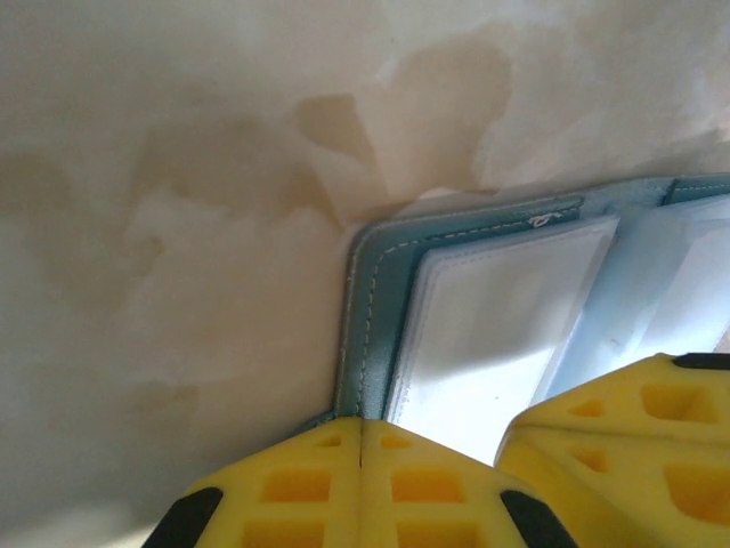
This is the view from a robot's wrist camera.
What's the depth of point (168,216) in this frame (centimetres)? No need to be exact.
5

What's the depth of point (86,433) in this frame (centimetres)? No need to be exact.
6

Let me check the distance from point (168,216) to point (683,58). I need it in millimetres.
116

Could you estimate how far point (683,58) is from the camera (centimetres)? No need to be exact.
10

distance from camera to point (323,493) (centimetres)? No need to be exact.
7

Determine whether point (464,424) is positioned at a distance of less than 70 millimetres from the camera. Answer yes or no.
no

